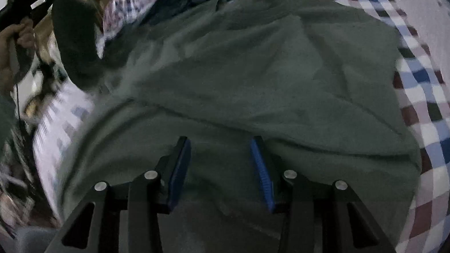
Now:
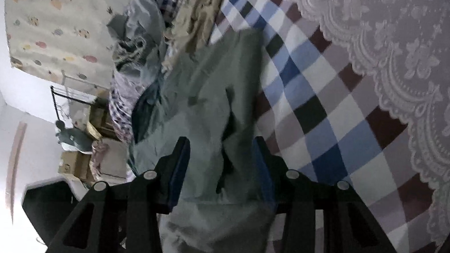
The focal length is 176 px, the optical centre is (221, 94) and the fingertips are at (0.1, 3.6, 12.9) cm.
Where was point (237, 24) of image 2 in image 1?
[372, 14]
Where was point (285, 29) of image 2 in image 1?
[419, 52]
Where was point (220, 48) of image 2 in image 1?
[354, 14]
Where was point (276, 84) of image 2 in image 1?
[409, 76]
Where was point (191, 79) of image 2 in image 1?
[307, 7]
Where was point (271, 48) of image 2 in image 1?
[403, 52]
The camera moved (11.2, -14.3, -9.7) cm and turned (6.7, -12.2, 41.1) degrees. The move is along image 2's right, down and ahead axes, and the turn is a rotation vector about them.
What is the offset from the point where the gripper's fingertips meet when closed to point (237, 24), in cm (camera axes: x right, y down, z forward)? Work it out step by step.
Match in image 1: (372, 14)
Lens distortion: too large to triangulate
Estimated depth ≈ 26.1 cm
Right of the camera ≈ 2.6 cm
Down from the camera ≈ -11.1 cm
Offset = (right, down, depth) - fingertips = (2.6, -11.1, 26.1) - (0.1, 3.6, 12.9) = (2.5, -14.7, 13.2) cm
Between the fingers? no
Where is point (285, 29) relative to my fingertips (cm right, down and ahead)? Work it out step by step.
Match in image 1: (419, 52)
Lens distortion: too large to triangulate
Estimated depth ≈ 17.5 cm
Right of the camera ≈ 7.1 cm
Down from the camera ≈ -7.2 cm
Offset = (right, down, depth) - fingertips = (7.1, -7.2, 17.5) - (0.1, 3.6, 12.9) = (7.0, -10.8, 4.6) cm
Between the fingers? no
